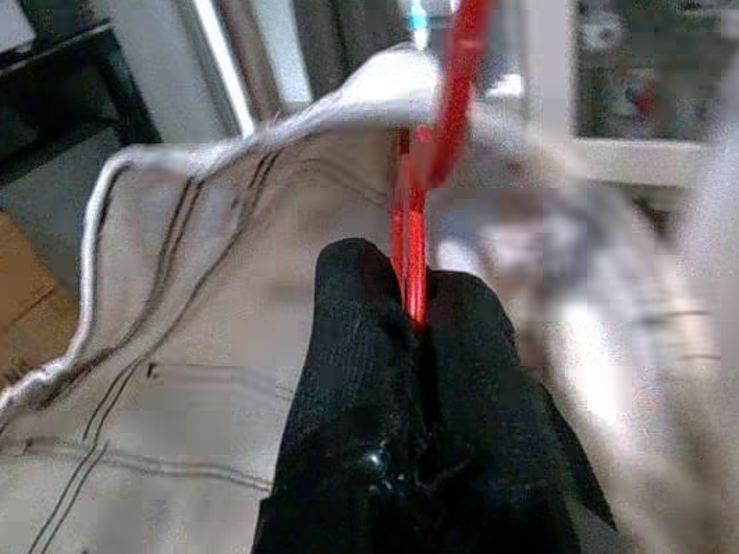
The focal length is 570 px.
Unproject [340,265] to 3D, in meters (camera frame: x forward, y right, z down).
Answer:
(0.085, -0.004, -0.002)

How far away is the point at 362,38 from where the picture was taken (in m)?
1.05

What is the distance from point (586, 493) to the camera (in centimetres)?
6.2

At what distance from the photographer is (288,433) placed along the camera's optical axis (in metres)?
0.06

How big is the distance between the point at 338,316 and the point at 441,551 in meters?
0.03

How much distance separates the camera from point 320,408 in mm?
62

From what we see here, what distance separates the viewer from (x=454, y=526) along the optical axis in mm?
61

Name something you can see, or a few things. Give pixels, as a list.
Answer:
- red hanger (455, 73)

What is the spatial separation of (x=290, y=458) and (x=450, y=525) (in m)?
0.02

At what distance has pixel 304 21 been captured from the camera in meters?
1.08

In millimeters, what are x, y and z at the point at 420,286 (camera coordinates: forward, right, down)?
(86, 8, 1)

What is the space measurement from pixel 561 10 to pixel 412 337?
0.79m

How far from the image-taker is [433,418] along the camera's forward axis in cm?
6.4

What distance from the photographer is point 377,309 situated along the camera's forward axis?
0.239ft

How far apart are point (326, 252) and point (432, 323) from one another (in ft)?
0.07
